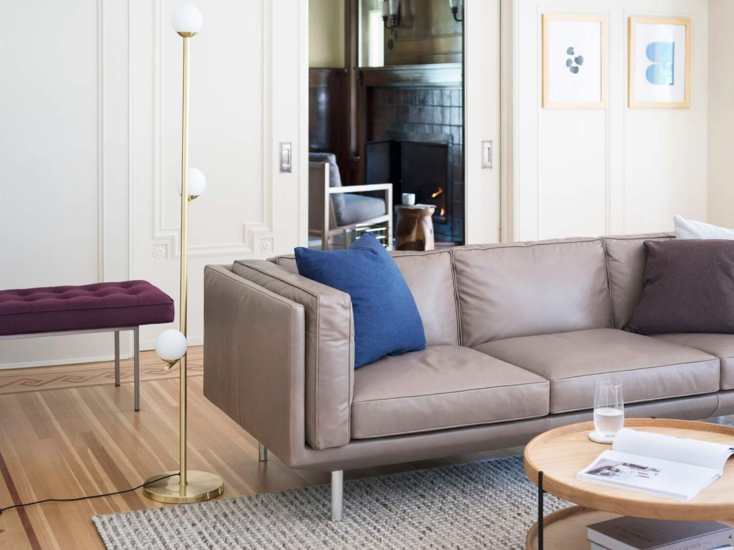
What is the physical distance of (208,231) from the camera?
4867 millimetres

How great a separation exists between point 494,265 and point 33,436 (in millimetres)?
1931

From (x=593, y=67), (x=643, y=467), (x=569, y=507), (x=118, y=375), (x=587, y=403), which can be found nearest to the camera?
(x=643, y=467)

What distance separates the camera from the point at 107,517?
2.63 m

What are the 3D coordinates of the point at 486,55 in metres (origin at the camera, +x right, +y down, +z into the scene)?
(0.76, -1.40, 5.54)

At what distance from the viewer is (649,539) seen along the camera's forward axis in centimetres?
201

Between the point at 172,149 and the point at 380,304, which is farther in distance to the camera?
the point at 172,149

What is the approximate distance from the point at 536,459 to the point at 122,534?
1.22 meters

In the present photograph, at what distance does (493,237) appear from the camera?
225 inches

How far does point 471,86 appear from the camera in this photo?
18.1 feet

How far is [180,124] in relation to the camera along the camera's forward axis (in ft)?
15.6

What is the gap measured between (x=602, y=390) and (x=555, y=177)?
372 centimetres

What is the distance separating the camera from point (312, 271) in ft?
9.36

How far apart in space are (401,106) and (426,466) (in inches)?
200

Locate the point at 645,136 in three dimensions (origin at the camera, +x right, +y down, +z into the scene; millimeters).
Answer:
(1908, -952, 5977)

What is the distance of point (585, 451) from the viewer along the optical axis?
7.20 ft

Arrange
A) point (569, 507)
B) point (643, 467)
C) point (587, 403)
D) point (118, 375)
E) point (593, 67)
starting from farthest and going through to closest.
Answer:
point (593, 67) → point (118, 375) → point (587, 403) → point (569, 507) → point (643, 467)

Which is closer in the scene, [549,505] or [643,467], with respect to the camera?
[643,467]

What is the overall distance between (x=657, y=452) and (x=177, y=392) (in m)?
2.52

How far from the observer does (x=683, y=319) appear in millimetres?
3334

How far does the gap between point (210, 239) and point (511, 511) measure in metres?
2.72

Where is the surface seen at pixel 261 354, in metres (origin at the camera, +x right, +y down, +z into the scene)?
(-0.33, 0.25, 2.68)
